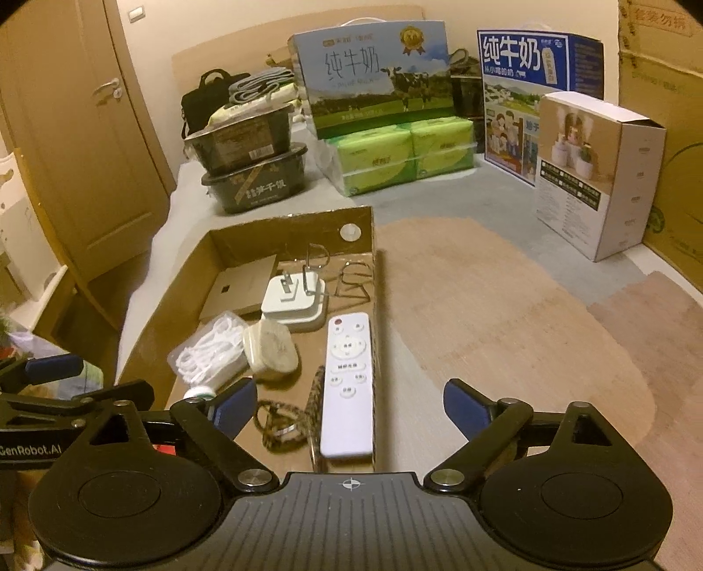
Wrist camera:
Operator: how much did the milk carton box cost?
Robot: Can't tell the price from the photo.
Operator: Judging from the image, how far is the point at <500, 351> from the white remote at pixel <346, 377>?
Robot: 13.6 cm
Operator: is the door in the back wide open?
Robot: No, the door looks closed.
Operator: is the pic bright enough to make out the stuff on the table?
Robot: Yes, the indoor light is warm and a bit dim, but the items on the table are clear enough to make out.
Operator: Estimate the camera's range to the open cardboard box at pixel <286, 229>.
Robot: 38.5 cm
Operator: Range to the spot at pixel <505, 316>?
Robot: 29.4 cm
